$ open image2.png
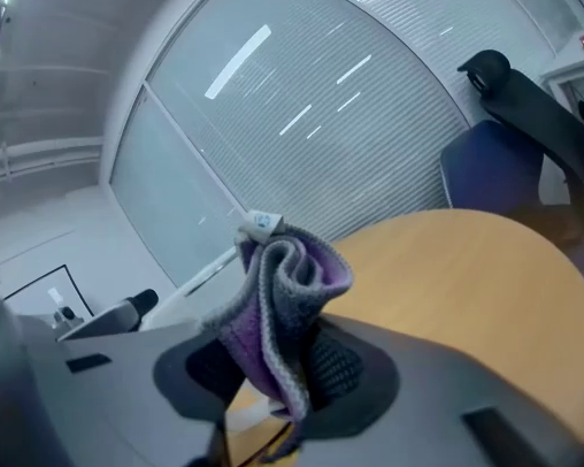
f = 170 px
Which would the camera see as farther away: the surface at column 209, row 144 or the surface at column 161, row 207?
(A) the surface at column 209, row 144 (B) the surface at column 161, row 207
B
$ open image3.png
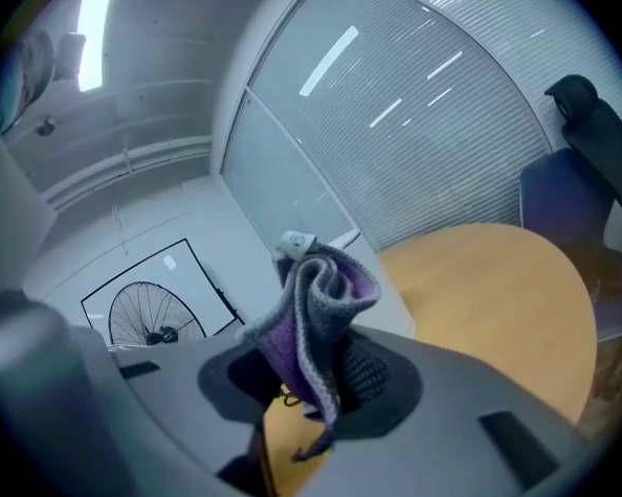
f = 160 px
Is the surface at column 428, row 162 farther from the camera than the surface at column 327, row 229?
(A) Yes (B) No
B
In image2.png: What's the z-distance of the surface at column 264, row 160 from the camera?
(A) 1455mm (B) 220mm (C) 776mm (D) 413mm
C
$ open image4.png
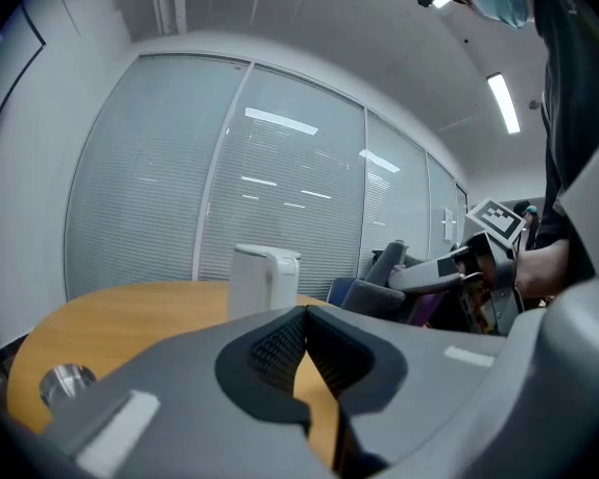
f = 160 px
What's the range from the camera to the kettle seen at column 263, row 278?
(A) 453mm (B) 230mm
B
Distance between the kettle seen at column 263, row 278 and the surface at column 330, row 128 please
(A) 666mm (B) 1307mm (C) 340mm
B
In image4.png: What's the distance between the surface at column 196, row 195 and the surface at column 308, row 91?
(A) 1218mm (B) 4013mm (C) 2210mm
A
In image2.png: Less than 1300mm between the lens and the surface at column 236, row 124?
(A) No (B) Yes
B
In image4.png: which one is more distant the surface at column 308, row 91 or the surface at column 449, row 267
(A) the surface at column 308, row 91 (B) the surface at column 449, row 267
A
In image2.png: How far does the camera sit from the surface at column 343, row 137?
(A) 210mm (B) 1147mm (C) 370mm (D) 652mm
D
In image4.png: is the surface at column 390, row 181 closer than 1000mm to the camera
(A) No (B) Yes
A
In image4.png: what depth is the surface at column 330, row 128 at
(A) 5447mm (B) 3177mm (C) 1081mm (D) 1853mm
C
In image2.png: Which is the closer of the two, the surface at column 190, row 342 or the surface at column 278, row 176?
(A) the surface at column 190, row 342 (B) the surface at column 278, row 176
A
